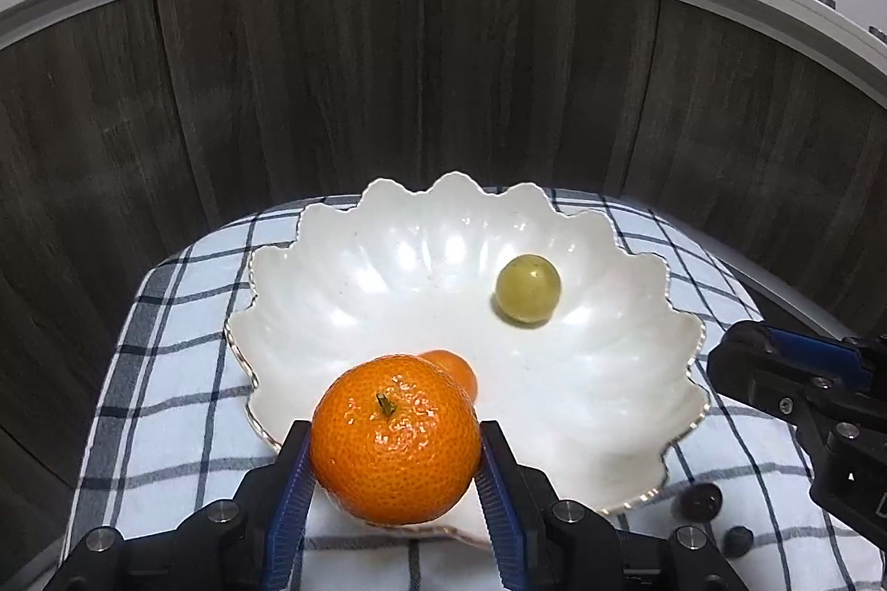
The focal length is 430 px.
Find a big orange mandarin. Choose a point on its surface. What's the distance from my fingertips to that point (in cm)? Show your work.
Where the fingertips would meet: at (393, 434), depth ≈ 13.1 cm
Big orange mandarin: at (393, 428), depth ≈ 9.5 cm
Ahead = object depth − fingertip depth = 9.5 − 13.1 = -3.6 cm
Right of the fingertips ≈ 0.0 cm
Down from the fingertips ≈ -1.1 cm
Distance = √(ahead² + right² + down²) = √((-3.6)² + 0.0² + (-1.1)²) = 3.8 cm
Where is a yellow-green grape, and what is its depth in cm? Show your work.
Position in the image: (528, 287)
Edge pixels: (521, 322), (534, 255)
Span in the image = √((534 − 521)² + (322 − 255)²) = 68 px
Physical span ≈ 4.7 cm
Distance = focal length × physical span ÷ span in the image = 430 × 4.7 ÷ 68 = 29.7 cm
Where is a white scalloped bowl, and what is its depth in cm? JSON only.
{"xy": [590, 394], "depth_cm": 25.4}
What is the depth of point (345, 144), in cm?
62.1
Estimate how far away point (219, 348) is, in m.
0.289
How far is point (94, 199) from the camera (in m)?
0.367
